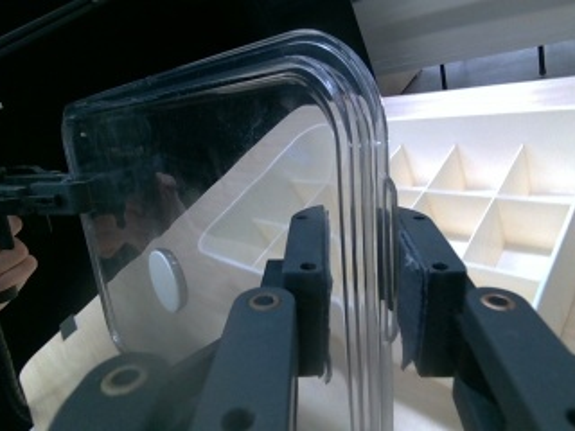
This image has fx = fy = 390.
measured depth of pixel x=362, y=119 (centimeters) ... 9.3
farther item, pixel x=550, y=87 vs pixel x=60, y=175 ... pixel x=550, y=87
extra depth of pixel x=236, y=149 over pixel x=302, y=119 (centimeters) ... 4.5
